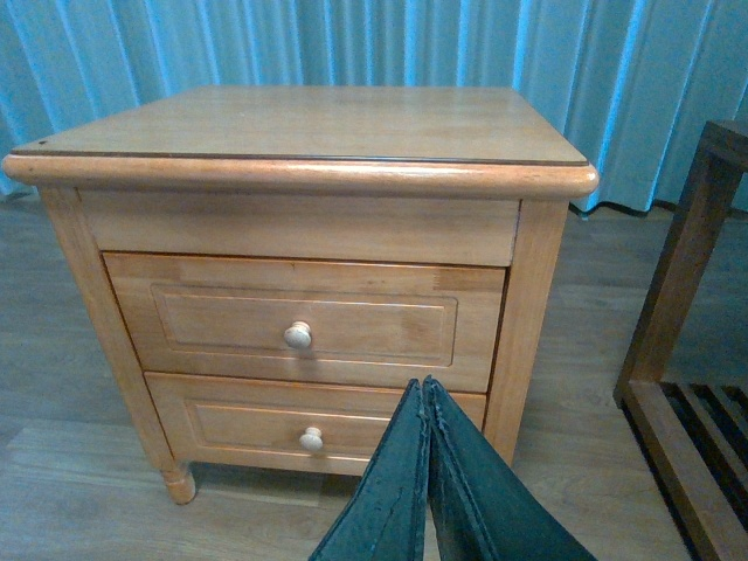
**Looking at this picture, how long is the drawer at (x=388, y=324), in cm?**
about 36.4 cm

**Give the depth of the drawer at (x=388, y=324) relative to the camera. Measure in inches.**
about 17.1 in

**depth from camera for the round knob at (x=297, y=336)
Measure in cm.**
about 43.0 cm

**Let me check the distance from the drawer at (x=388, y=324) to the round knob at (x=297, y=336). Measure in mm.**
about 85 mm

